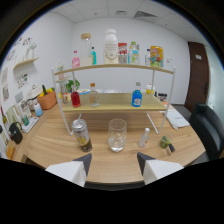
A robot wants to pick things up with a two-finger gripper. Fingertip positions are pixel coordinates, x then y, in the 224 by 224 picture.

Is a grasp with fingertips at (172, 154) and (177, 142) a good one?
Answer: No

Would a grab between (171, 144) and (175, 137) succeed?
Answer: No

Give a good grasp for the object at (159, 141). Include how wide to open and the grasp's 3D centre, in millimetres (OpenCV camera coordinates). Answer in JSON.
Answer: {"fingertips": [[157, 141], [172, 141]], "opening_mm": 88, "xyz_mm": [251, 136, 337]}

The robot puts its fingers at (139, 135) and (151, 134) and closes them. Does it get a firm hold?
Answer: Yes

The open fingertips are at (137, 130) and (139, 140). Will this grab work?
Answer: No

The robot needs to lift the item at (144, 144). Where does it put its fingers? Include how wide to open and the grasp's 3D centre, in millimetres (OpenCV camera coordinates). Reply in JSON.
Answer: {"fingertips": [[138, 135], [152, 136]], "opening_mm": 60, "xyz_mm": [137, 95, 332]}

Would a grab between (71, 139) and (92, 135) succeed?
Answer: No

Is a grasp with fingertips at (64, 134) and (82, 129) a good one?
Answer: No

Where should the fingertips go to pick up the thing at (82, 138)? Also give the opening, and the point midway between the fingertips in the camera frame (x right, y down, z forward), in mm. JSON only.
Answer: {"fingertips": [[70, 132], [89, 127]], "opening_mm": 76, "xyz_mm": [-117, 64, 302]}

